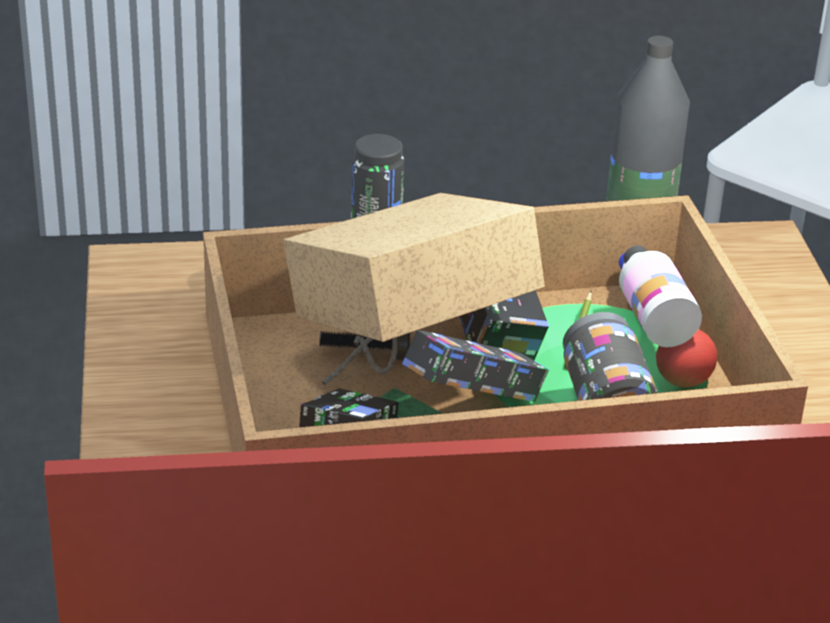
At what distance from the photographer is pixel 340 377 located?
2.130 meters

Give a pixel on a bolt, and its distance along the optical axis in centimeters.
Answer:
(374, 344), 215.3 centimeters

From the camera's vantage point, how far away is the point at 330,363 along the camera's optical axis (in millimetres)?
2152

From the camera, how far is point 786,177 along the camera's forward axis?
10.363 ft

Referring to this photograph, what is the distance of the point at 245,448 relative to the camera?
72.80 inches

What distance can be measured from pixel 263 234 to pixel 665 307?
1.586 ft

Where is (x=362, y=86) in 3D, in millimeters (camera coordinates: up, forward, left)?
(537, 4382, 125)

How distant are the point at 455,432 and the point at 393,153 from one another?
0.499 metres

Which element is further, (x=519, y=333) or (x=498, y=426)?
(x=519, y=333)

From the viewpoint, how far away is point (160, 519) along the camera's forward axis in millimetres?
1694

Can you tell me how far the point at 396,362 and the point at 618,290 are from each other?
0.325 metres

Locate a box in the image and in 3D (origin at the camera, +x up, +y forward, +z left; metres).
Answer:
[475, 366], at (-0.059, 1.975, -0.065)

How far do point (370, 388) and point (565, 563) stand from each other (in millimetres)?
414

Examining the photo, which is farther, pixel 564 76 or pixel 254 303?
pixel 564 76

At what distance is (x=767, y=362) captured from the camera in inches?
79.73

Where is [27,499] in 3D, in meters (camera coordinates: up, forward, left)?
(-0.316, 3.092, 0.652)

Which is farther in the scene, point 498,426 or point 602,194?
point 602,194

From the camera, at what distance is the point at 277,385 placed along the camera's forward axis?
211.3 cm

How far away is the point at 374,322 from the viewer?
1.939 metres
